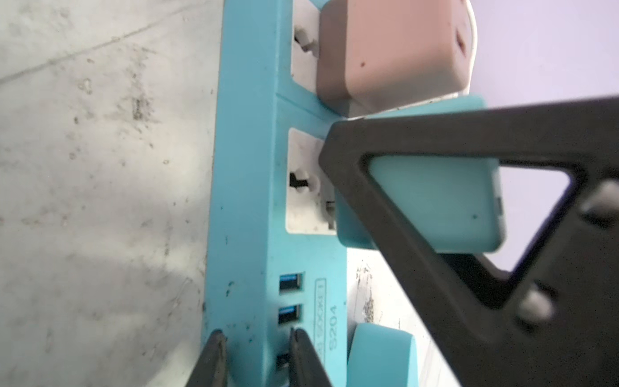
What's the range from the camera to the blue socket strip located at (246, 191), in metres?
0.100
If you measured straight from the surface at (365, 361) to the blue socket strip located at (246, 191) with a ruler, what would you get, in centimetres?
12.3
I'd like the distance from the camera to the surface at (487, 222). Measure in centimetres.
8.3
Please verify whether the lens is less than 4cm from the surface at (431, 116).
No
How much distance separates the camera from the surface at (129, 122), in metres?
0.086
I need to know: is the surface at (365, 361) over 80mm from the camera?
Yes
